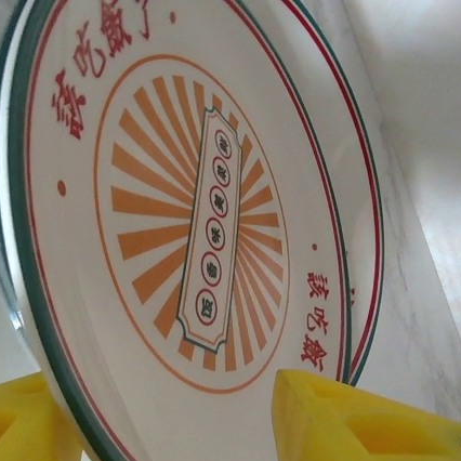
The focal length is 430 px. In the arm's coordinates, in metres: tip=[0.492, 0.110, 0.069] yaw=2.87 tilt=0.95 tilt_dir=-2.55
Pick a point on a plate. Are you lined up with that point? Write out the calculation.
Plate: pixel (168, 216)
Going straight down, the gripper lands at: (66, 368)
Gap right in the image ≈ 0.020 m
Gap up in the image ≈ 0.049 m
Image right, in the arm's axes = (cos(yaw), sin(yaw)) = (cos(2.87), sin(2.87)) = (-0.963, 0.268)
Image up, in the arm's axes = (-sin(yaw), cos(yaw)) = (-0.268, -0.963)
Move = gap right * image right + gap up * image up = 0.020 * (-0.963, 0.268) + 0.049 * (-0.268, -0.963) = (-0.032, -0.042) m
Goal = tip + move = (0.492, 0.110) + (-0.032, -0.042) = (0.460, 0.068) m
Distance to move = sqrt((-0.032)^2 + (-0.042)^2) = 0.053 m
Lined up (within 0.02 m)? 0.053 >= 0.02, so no
